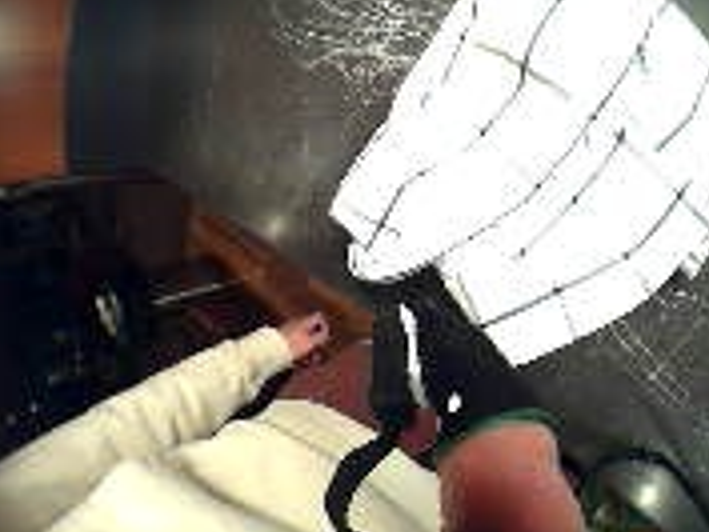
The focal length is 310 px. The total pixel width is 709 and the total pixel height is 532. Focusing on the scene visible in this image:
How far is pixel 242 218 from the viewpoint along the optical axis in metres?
0.445

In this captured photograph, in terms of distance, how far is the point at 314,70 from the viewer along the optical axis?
315 millimetres

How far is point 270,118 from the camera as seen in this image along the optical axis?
0.368 meters

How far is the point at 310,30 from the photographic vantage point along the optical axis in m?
0.304

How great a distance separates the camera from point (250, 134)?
0.396m

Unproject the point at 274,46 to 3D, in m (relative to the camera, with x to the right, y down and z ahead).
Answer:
(-0.090, -0.282, 0.338)

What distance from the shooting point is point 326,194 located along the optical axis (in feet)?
1.136

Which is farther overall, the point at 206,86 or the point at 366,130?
the point at 206,86

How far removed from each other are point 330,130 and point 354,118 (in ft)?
0.107

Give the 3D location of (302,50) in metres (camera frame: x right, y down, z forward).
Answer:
(-0.051, -0.254, 0.317)

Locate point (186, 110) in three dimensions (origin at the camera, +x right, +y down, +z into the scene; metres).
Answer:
(-0.292, -0.293, 0.479)

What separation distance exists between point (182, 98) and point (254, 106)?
0.225 m

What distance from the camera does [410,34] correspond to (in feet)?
0.815

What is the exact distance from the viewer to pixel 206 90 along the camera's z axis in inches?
17.10

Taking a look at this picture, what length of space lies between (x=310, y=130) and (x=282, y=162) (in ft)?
0.196

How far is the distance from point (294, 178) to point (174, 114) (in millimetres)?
359

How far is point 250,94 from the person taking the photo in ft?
1.244

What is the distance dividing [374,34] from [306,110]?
11.4 centimetres

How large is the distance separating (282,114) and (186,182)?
0.287 m
